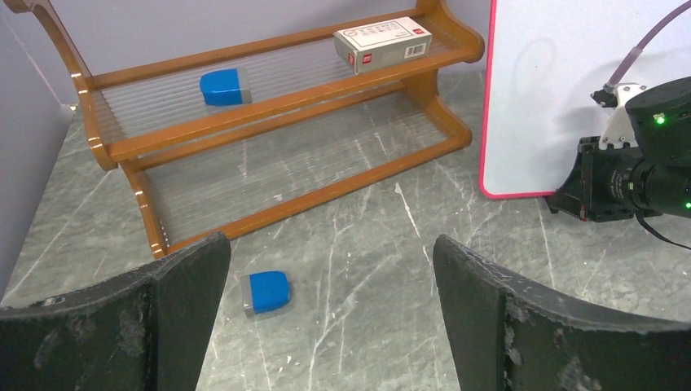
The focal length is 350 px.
From where this photo was taken, how far away is the small blue eraser at (224, 85) in cm?
Answer: Roughly 38.1 cm
Would a move to the left bring the gripper in line with the small blue eraser at (224, 85)? Yes or no?
Answer: Yes
